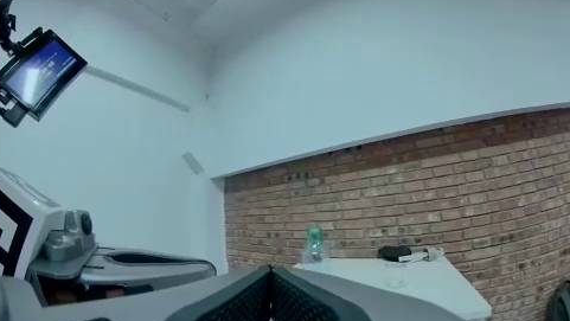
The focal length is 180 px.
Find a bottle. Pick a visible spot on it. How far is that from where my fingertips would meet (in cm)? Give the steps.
Where the fingertips would meet: pixel (257, 263), depth: about 10.7 cm
Bottle: pixel (315, 251), depth: about 64.3 cm
Ahead = object depth - fingertip depth = 64.3 - 10.7 = 53.6 cm
Right of the fingertips: about 18.5 cm
Down from the fingertips: about 22.2 cm
Straight-line distance = sqrt(ahead^2 + right^2 + down^2) = sqrt(53.6^2 + 18.5^2 + 22.2^2) = 60.9 cm
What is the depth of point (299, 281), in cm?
8.5
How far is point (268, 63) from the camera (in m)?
1.287
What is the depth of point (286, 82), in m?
1.169
